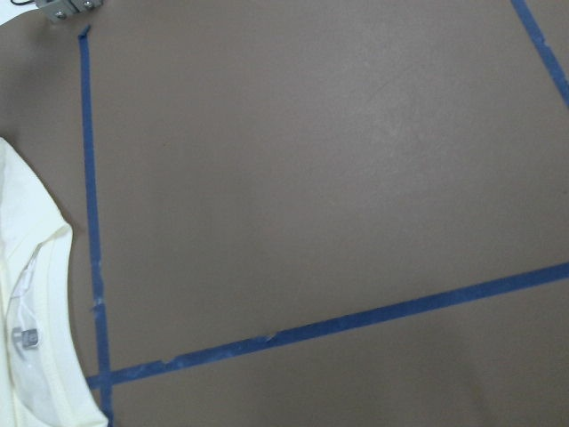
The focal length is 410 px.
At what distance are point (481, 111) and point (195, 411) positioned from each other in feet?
1.010

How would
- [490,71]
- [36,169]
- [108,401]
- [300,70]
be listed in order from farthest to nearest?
[36,169] → [300,70] → [490,71] → [108,401]

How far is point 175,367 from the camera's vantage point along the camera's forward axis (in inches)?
11.89

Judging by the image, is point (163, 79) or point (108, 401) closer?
point (108, 401)

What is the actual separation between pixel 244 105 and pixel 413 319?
0.226 meters

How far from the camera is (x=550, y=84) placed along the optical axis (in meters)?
0.314

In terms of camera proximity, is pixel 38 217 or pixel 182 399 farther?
pixel 38 217

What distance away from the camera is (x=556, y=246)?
0.911ft

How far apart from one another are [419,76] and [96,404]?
0.359 metres

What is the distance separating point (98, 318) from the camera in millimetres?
328

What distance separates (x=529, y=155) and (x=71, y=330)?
0.377 m

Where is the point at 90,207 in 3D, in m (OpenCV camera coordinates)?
(-0.174, -0.004, 0.365)

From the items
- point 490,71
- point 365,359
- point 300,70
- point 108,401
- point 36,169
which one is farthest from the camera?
point 36,169

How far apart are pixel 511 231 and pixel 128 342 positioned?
293mm

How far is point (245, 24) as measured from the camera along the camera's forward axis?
0.395 m

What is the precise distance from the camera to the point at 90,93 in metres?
0.407

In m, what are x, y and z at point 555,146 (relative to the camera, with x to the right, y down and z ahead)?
(0.197, -0.048, 0.299)

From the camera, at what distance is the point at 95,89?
40.8 centimetres

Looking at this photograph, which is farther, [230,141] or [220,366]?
[230,141]

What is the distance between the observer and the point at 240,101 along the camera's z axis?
368mm

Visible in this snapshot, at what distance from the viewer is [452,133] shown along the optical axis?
0.318m

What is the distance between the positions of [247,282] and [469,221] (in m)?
0.169

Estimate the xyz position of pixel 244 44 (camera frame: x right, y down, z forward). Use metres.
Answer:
(-0.038, -0.159, 0.388)
